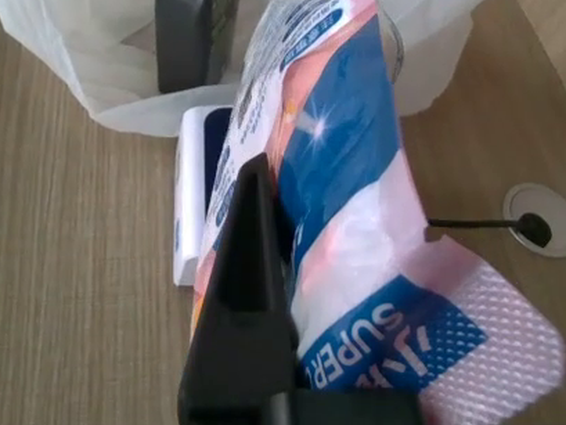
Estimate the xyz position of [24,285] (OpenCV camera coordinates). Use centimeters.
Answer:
(-14.6, 4.2, 24.2)

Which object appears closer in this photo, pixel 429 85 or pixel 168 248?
pixel 168 248

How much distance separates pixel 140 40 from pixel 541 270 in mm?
327

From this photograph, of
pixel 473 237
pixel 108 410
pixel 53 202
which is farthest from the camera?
pixel 473 237

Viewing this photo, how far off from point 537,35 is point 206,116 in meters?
0.346

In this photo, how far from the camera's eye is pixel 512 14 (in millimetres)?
438

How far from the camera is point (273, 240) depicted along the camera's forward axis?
0.087 meters

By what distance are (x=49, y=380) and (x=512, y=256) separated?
297mm

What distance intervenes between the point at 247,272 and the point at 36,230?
22.6cm

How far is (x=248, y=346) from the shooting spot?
0.225 ft

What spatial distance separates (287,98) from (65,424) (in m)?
0.209

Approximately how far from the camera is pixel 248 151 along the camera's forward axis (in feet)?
0.408

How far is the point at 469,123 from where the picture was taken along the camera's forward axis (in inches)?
14.45

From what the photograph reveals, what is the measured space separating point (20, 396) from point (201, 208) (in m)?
0.133

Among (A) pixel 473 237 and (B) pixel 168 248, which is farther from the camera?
(A) pixel 473 237

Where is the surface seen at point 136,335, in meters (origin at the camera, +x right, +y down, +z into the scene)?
(-0.081, 0.068, 0.244)

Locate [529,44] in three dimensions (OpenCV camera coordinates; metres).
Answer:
(0.220, -0.151, 0.423)

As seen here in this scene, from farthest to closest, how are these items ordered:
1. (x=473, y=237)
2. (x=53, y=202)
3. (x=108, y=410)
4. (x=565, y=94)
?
(x=565, y=94), (x=473, y=237), (x=53, y=202), (x=108, y=410)

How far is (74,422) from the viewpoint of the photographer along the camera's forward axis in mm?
220

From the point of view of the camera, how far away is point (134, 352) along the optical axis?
241 mm

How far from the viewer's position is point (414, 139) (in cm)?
34.8

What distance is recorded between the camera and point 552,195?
1.145 feet

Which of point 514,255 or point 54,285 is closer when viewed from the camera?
point 54,285
